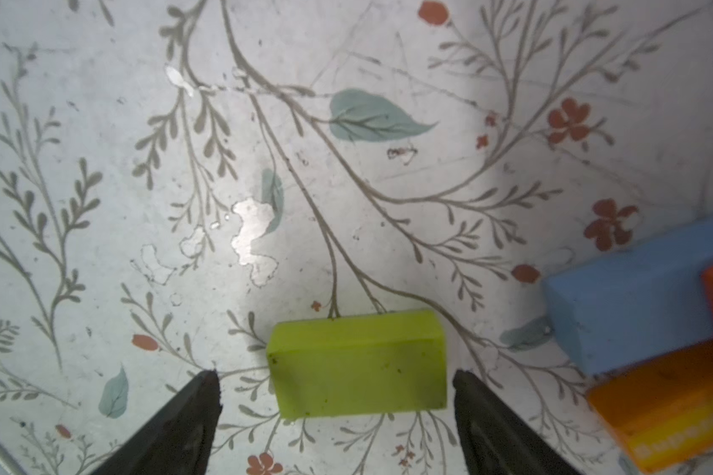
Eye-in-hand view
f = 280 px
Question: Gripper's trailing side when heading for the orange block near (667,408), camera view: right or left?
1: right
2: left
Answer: 2

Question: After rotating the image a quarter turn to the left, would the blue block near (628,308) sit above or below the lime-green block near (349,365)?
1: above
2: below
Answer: 1

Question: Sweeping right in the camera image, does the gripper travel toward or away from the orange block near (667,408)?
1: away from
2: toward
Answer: 2

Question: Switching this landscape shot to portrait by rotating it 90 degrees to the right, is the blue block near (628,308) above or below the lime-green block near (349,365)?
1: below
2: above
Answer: 1

